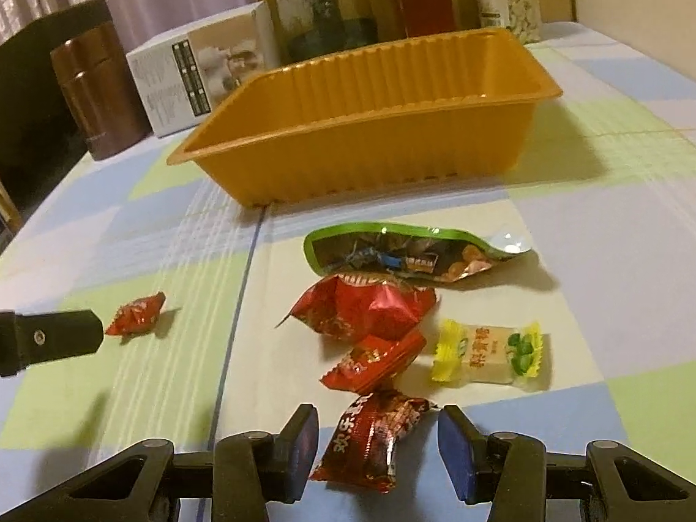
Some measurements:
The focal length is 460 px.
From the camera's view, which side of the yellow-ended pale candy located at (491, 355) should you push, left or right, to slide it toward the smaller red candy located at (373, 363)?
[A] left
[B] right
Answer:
B
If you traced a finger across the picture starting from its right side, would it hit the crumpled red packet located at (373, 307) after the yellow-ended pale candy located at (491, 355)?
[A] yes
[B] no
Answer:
A
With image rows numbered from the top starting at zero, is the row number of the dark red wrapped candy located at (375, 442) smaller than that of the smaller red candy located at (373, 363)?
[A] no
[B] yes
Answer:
A
